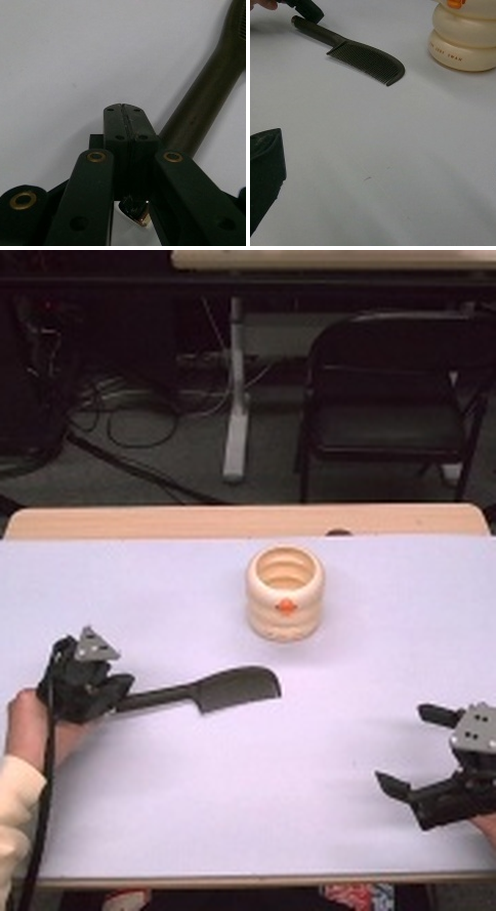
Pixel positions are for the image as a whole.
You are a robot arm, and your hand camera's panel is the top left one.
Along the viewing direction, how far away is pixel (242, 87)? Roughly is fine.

13 centimetres

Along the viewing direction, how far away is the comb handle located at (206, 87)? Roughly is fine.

11 centimetres

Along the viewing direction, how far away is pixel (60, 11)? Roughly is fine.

15 centimetres

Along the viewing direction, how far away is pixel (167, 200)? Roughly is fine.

7 centimetres

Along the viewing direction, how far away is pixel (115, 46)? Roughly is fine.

14 centimetres

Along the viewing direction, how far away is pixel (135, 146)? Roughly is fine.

8 centimetres

